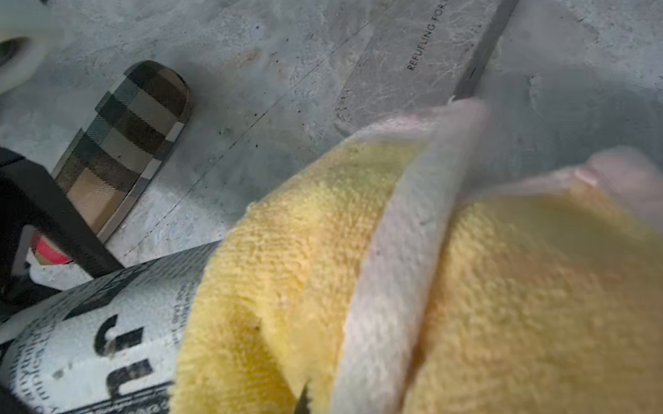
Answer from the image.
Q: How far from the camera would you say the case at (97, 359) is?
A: 12.7 cm
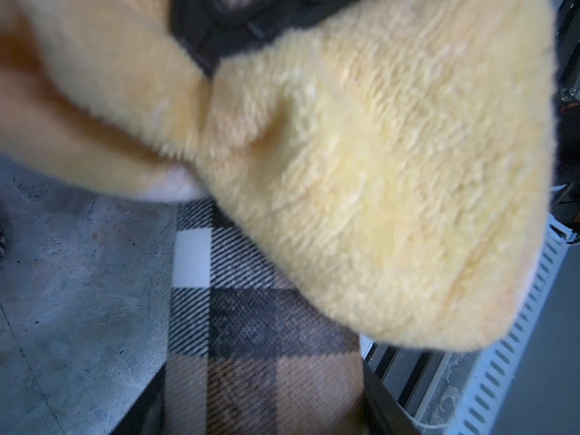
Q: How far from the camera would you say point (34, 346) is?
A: 15.1 cm
